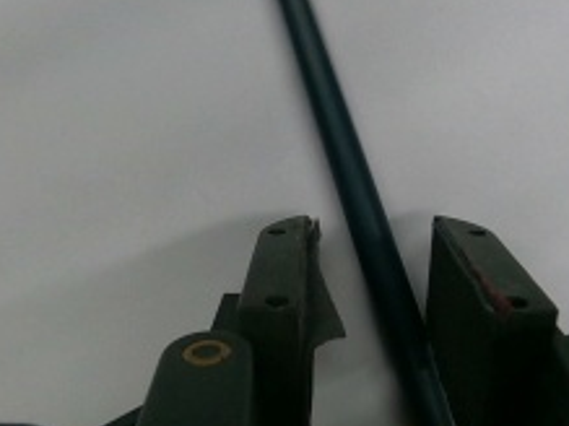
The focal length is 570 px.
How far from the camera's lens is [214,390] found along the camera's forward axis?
0.201 ft

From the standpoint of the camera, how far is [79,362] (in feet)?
0.36

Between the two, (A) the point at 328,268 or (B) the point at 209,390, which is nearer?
(B) the point at 209,390

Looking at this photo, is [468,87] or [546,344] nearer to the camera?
[546,344]

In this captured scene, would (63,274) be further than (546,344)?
Yes

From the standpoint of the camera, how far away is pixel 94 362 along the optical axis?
4.34 inches

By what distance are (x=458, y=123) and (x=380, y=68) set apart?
0.060 ft

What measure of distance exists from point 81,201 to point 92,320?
0.076 ft

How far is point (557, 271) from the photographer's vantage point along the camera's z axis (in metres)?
0.11

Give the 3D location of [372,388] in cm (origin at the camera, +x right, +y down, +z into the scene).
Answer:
(1.7, 3.4, 10.8)

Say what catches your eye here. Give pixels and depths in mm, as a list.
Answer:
- thin dark-green brush handle (328, 94): 107 mm

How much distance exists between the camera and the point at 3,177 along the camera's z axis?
0.363ft

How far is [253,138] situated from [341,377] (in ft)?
0.16

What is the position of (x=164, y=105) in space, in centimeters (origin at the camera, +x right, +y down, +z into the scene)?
(-2.3, -2.0, 11.0)

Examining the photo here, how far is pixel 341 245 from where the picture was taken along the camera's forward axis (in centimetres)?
10.9

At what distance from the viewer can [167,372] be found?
0.210 feet

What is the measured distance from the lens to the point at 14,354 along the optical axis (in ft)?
0.36

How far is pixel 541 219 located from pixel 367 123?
3.9 centimetres
